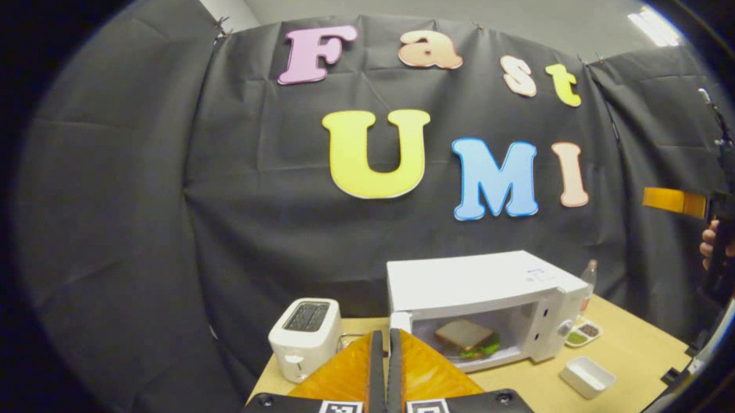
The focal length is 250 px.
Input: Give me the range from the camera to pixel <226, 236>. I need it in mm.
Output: 735 mm.
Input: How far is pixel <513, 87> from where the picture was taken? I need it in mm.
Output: 770 mm.
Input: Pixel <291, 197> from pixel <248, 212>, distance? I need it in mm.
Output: 156 mm.
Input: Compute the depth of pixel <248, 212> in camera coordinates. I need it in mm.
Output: 742 mm.
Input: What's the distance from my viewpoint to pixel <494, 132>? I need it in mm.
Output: 793 mm.
